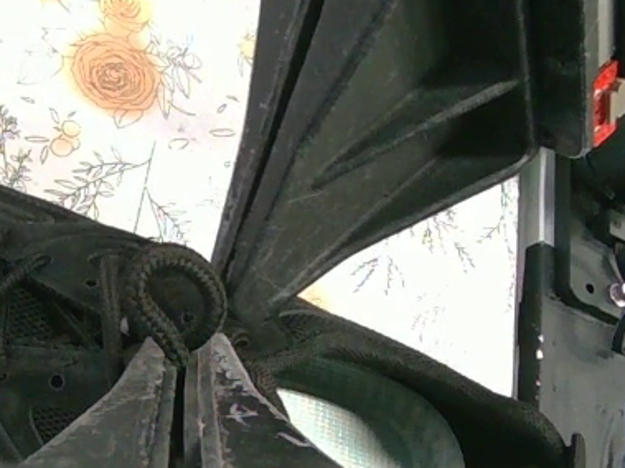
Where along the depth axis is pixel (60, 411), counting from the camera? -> 17.5cm
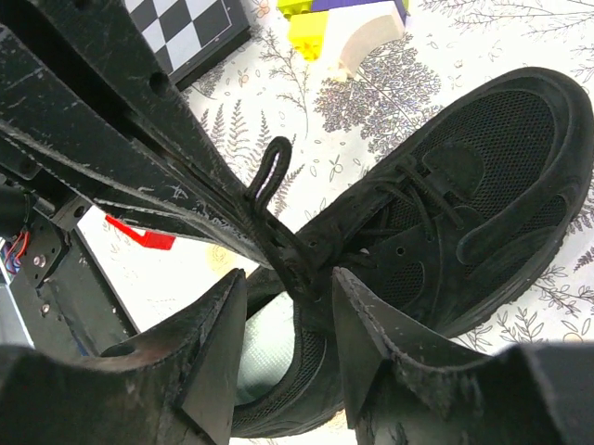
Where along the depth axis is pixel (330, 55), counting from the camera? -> 28.6cm
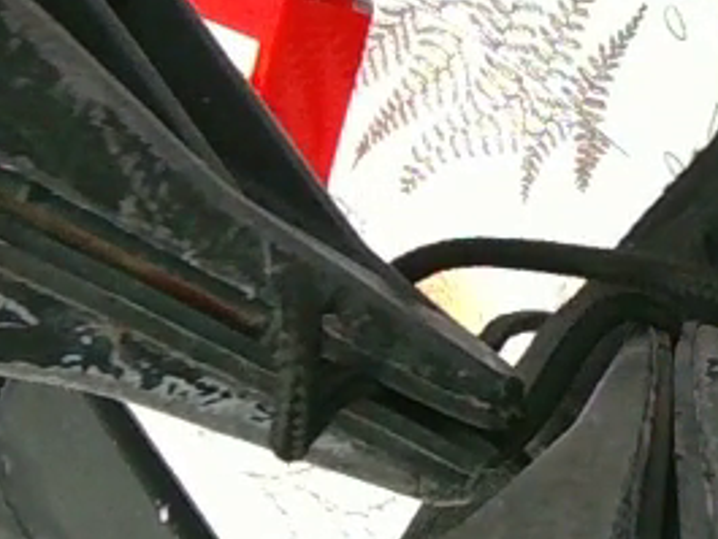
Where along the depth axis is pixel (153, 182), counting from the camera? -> 11.9cm
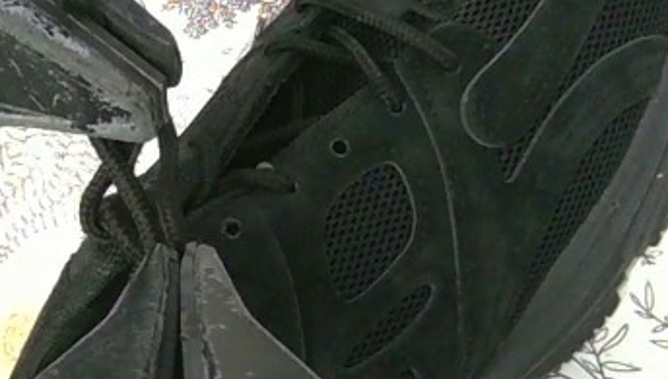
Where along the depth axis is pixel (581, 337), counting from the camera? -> 22.5cm
